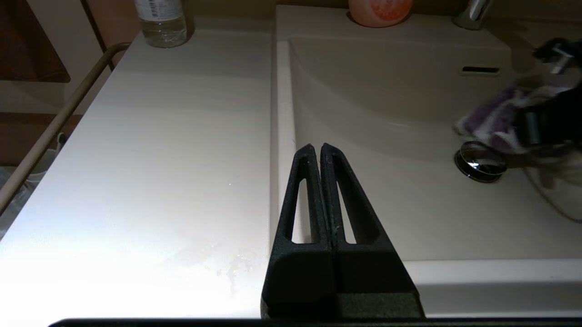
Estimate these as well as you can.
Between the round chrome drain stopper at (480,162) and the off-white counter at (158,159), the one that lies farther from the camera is the round chrome drain stopper.
